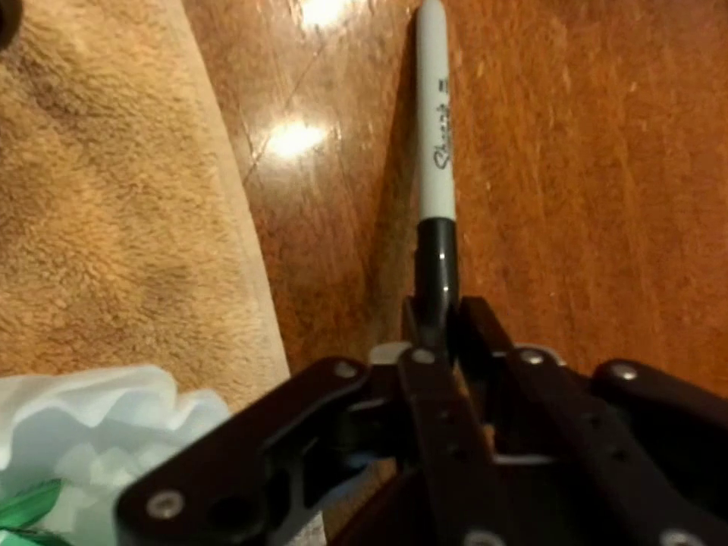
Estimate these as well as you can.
Query: Need the farther of the spot at pixel (591, 127) and the marker at pixel (436, 136) from the camera.
Result: The spot at pixel (591, 127).
Query: Depth estimate for the spot at pixel (594, 348), please. (in inches)
Result: I'd say 9.6 in.
Query: Looking at this photo, what's the depth of the spot at pixel (29, 299) in inches?
Result: Approximately 6.3 in.
Query: Measured from the camera, is the spot at pixel (101, 298) farther than the spot at pixel (347, 31)?
Result: no
Query: Could you estimate how far the spot at pixel (107, 52) is from the camera in inches?
Result: It's 6.5 in away.
Query: From the camera, how far is the spot at pixel (166, 377) in inches?
Result: 5.1 in or so.
Query: Distance, the marker at pixel (436, 136) to the spot at pixel (166, 377) in inches?
Result: They're about 4.5 in apart.
